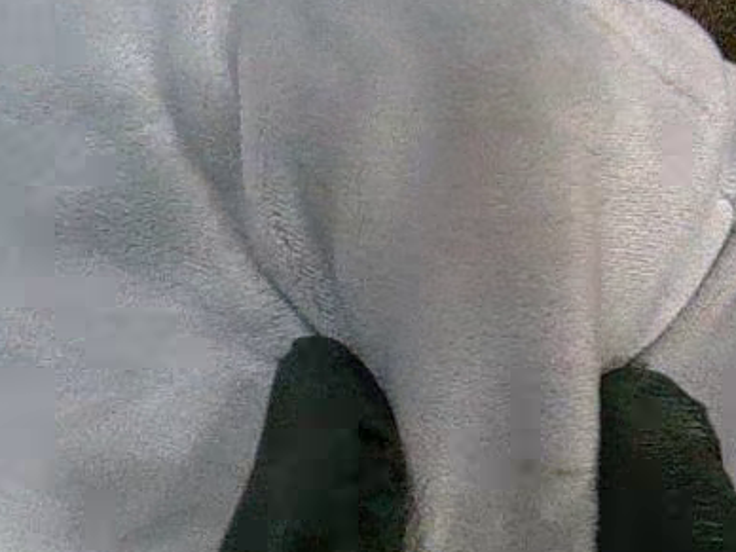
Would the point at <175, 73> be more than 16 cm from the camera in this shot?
nope
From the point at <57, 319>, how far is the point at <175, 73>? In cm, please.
3.8
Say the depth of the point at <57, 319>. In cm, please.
11.0
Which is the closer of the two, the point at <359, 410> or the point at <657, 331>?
point at <359, 410>
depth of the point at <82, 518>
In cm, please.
10.1
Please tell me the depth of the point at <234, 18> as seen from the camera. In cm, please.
10.3
